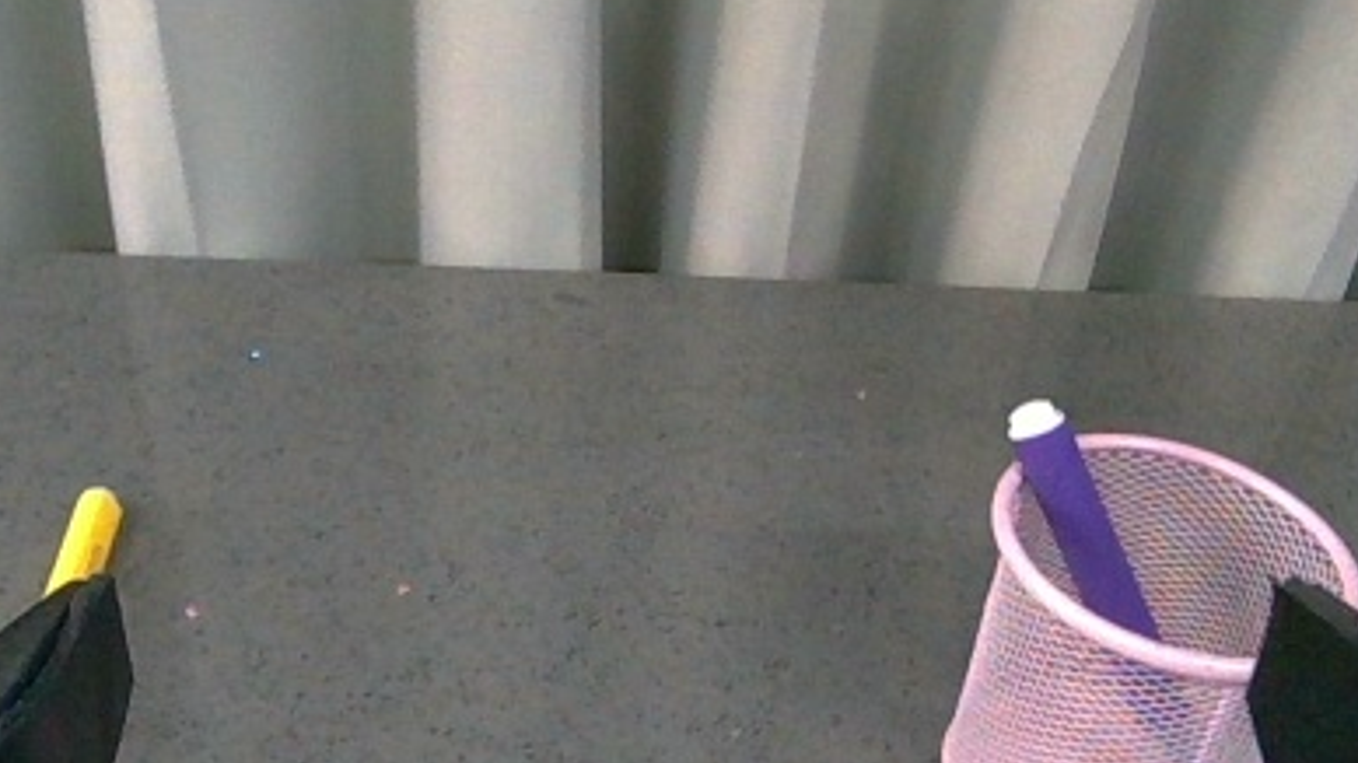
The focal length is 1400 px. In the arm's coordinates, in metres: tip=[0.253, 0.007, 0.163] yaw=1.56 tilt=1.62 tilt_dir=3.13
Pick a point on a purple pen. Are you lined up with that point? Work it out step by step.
Purple pen: at (1044, 442)
Going straight down, the gripper lands: below the image
Error right in the image: about 0.123 m
Error up in the image: about 0.227 m
Image right, in the arm's axes = (cos(yaw), sin(yaw)) = (cos(1.56), sin(1.56)) = (0.011, 1.000)
Image up, in the arm's axes = (-sin(yaw), cos(yaw)) = (-1.000, 0.011)
Move = error right * image right + error up * image up = 0.123 * (0.011, 1.000) + 0.227 * (-1.000, 0.011) = (-0.226, 0.125) m
New position = tip + move = (0.253, 0.007) + (-0.226, 0.125) = (0.027, 0.132) m
Length of the move = sqrt((-0.226)^2 + 0.125^2) = 0.258 m
Lined up (within 0.02 m)? 0.258 >= 0.02, so no
